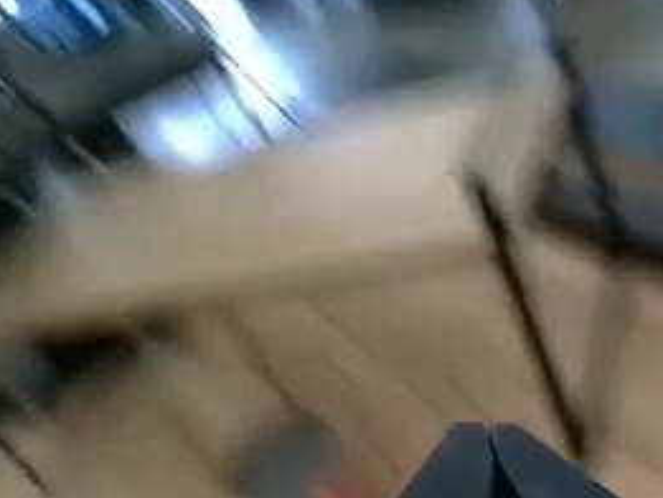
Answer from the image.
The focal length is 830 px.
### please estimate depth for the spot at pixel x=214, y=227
Approx. 18.6 inches.

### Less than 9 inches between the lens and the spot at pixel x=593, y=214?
No.

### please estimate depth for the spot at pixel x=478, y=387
Approx. 19.5 inches.

